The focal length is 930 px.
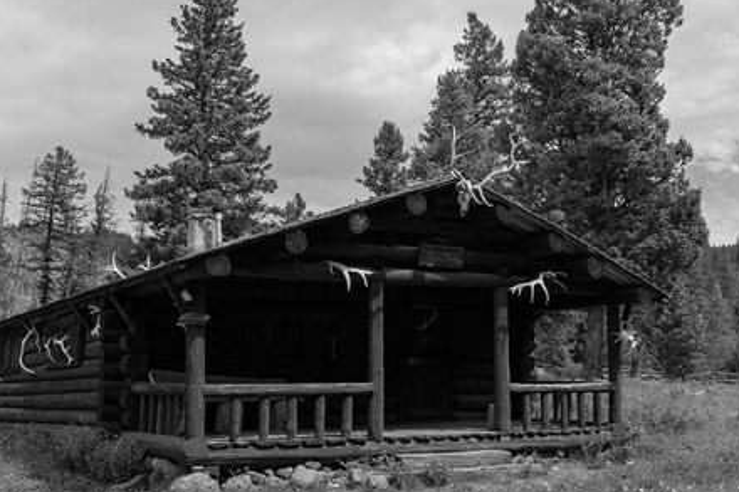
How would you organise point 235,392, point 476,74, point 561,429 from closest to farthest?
point 235,392, point 561,429, point 476,74

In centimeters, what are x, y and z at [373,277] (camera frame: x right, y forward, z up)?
(7, 1551, -52)

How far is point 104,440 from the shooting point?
622 inches

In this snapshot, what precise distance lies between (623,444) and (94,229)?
62705mm

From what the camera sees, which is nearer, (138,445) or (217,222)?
(138,445)

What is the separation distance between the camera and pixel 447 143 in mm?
39820

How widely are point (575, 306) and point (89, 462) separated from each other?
1009 centimetres

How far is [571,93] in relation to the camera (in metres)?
31.5

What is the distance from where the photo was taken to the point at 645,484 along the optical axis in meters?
13.4

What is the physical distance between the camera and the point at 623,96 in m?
30.8

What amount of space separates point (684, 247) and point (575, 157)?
4782mm

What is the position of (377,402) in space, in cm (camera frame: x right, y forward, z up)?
(13, 1506, -250)

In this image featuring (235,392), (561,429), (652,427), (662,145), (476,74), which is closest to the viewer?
(235,392)

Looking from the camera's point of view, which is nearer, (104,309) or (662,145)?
(104,309)

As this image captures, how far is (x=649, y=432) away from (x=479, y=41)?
27567 mm

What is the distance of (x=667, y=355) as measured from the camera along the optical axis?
52919 millimetres

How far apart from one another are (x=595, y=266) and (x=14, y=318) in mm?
13389

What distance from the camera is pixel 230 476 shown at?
14136 mm

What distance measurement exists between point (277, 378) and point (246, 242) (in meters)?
4.62

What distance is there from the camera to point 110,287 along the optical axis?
52.1ft

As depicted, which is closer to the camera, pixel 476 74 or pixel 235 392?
pixel 235 392

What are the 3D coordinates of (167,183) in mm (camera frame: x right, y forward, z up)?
(-8793, 40893, 2719)

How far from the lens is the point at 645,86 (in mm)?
31228
